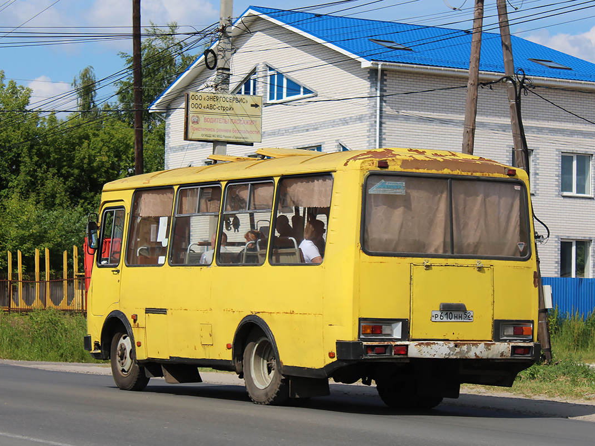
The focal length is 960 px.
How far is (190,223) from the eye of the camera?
12488mm

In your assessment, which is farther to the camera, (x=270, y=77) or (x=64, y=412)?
(x=270, y=77)

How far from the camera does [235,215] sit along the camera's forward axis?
11.7m

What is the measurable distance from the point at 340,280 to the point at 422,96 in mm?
19958

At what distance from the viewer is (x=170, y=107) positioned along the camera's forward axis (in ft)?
124

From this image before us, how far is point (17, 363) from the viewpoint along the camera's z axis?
22.4m

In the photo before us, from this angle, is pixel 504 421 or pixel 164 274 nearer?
pixel 504 421

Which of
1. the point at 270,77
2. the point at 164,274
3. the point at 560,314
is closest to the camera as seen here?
the point at 164,274

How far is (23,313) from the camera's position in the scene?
32712 millimetres

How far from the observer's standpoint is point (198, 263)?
1216 cm

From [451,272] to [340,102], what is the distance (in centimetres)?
1986

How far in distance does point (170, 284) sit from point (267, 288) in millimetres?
2172

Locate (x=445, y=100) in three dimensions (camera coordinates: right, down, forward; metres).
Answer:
(4.56, -3.78, 29.39)

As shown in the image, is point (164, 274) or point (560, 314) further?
point (560, 314)

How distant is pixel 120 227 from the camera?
1411cm

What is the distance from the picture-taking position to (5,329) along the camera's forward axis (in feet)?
84.3

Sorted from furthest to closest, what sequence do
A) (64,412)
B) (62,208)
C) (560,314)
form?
1. (62,208)
2. (560,314)
3. (64,412)

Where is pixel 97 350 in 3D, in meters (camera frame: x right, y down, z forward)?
(-2.99, 1.90, 14.28)

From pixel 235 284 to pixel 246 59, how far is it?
23.3 metres

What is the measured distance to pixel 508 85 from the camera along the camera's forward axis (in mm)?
19333

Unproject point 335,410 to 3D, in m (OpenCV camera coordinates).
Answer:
(0.44, 2.16, 11.00)

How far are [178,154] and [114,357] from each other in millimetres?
23869

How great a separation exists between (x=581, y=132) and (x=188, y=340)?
22.5 metres
